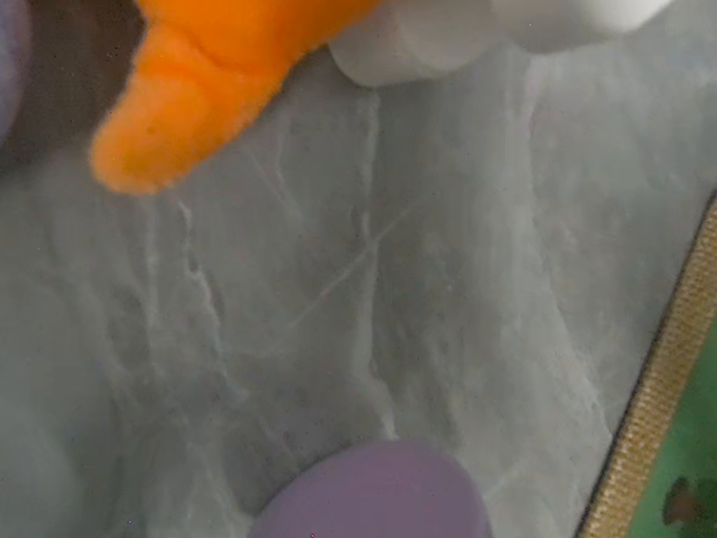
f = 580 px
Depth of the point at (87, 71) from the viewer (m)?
Approximately 0.088 m.

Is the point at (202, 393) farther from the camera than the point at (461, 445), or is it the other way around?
The point at (461, 445).

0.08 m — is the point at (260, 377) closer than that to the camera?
No.

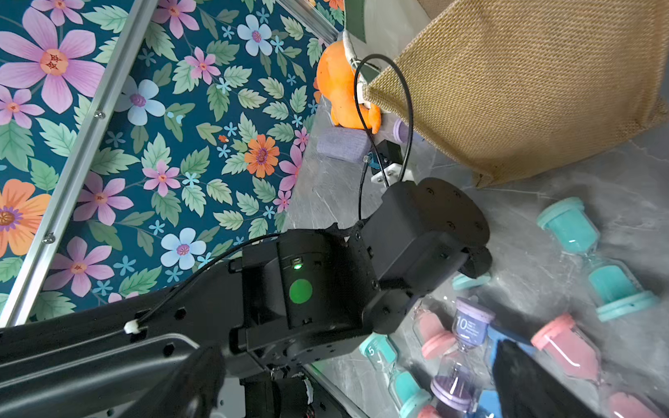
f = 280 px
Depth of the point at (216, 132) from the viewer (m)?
Approximately 0.650 m.

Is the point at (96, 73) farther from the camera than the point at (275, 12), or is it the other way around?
The point at (275, 12).

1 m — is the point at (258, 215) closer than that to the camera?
Yes.

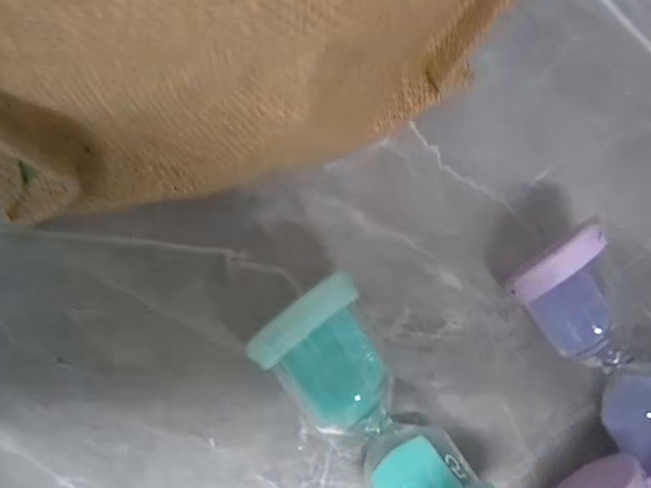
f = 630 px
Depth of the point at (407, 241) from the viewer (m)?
Approximately 0.256 m.

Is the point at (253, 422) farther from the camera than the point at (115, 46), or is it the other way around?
The point at (253, 422).

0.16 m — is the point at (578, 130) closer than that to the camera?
No.

